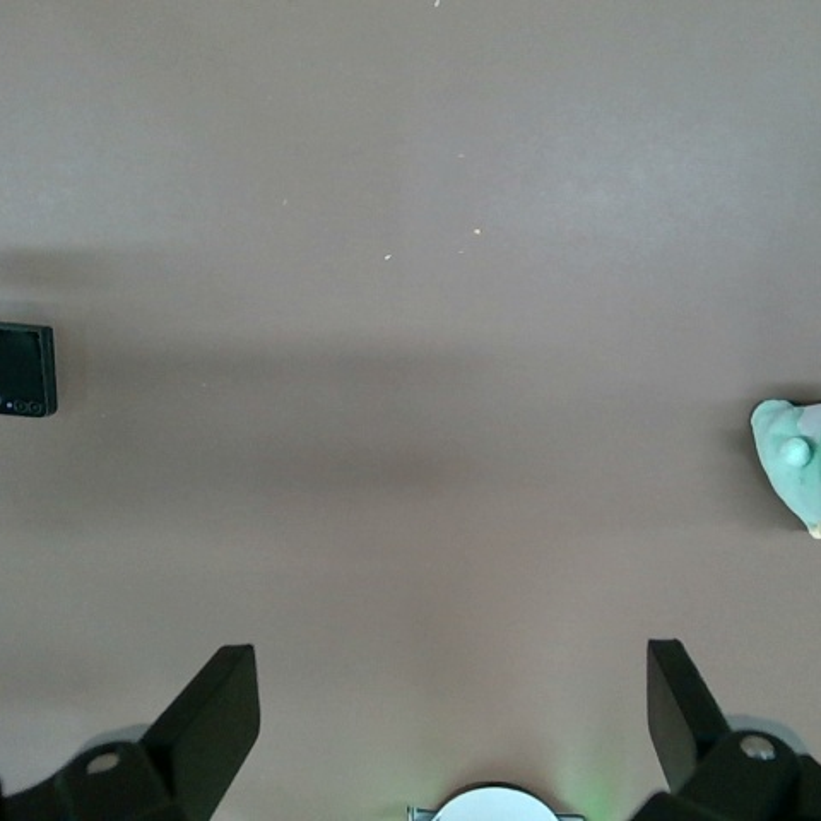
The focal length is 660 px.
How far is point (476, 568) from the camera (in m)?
0.64
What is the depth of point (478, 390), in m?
0.60
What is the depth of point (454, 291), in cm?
57.6
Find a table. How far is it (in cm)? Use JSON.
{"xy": [454, 673], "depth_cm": 66.5}
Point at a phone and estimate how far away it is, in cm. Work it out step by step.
Location: (9, 366)
Edges: (9, 324), (9, 414)
Span in the image = 414 - 324 = 90 px
Actual span ≈ 8.3 cm
Distance from the camera = focal length · actual span / span in the image = 660 · 8.3 / 90 = 60.9 cm
